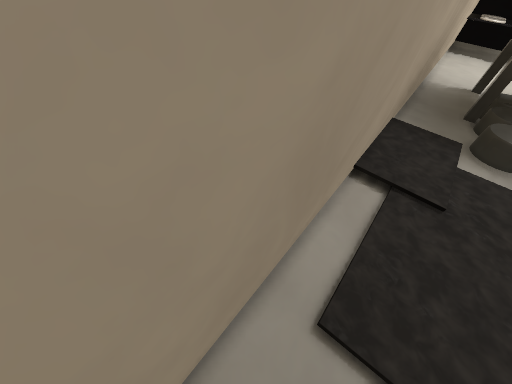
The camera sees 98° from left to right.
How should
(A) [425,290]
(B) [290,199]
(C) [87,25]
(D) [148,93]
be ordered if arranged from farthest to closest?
(A) [425,290] → (B) [290,199] → (D) [148,93] → (C) [87,25]

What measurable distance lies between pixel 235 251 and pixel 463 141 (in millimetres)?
1493

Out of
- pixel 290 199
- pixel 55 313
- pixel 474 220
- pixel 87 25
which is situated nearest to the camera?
pixel 87 25

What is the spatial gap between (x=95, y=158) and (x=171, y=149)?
3.6cm

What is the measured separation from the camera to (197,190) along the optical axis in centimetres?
15.5

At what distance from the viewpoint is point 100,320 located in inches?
5.68

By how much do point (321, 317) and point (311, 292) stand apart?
0.223ft

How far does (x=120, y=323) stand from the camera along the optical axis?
164 mm

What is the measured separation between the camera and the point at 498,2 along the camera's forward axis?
7.857ft

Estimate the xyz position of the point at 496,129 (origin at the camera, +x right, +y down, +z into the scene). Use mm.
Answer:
(1134, -295, 1060)

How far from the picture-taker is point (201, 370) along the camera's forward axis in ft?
1.529

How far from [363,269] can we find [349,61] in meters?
0.549

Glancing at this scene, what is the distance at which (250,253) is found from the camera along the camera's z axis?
0.349 meters

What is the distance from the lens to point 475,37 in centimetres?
262.3

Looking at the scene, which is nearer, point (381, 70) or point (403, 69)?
point (381, 70)

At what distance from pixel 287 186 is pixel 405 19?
13.22 inches

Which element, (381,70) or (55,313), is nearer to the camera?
(55,313)

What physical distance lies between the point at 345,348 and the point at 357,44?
23.02 inches

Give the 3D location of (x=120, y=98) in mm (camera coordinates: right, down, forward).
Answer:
(-51, -36, 85)

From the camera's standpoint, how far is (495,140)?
102.2cm

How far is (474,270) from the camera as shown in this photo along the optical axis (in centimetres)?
65.0

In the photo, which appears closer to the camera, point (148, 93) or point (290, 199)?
point (148, 93)

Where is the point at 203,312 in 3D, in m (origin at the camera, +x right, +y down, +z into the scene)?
(-0.073, 0.168, 0.313)
